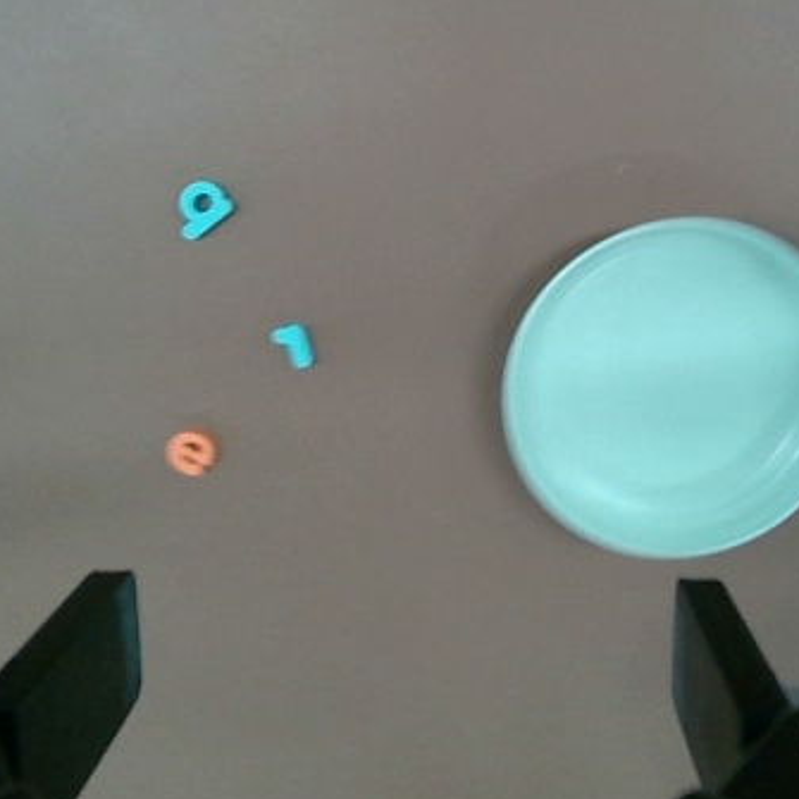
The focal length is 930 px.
[request] Teleop check — nudging the hand 0.8 meters forward, would it still be short of the blue plate near (x=678, y=385)? Yes or no?
[reply] No.
[request] Is the blue plate near (x=678, y=385) on the gripper's right or left side?
[reply] right
